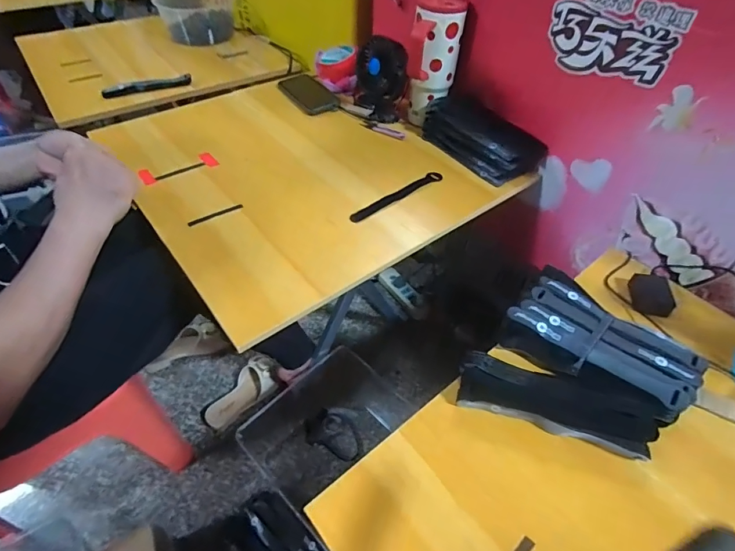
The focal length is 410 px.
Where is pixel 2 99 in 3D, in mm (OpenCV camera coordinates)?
(-1831, -884, 2068)

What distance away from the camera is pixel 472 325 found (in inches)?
46.31

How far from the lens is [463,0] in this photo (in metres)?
0.77

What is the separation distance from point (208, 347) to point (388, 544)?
0.82 m

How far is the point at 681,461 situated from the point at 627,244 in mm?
385

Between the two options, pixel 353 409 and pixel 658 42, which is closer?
pixel 658 42

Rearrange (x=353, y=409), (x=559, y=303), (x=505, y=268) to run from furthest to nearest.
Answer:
(x=505, y=268) → (x=353, y=409) → (x=559, y=303)

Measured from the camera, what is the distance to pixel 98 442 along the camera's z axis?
3.167 ft

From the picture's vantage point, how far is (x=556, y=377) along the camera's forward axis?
485mm

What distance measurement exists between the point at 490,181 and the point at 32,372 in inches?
27.90

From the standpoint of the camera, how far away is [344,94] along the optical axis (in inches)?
39.38

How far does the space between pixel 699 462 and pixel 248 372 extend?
85.9cm

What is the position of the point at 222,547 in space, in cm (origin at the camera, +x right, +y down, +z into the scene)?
(-26.9, 50.7, 76.6)

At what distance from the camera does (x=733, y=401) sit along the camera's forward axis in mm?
488

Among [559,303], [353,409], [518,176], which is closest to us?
[559,303]

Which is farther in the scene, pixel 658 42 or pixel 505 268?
pixel 505 268

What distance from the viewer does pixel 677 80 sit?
1.900 ft

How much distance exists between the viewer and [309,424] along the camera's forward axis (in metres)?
0.96

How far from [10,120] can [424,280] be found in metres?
2.00

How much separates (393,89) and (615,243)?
519 mm

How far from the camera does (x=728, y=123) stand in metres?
0.55

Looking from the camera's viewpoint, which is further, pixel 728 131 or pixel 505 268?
pixel 505 268

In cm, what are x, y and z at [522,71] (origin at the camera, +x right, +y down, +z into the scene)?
(28.1, -37.0, 74.6)
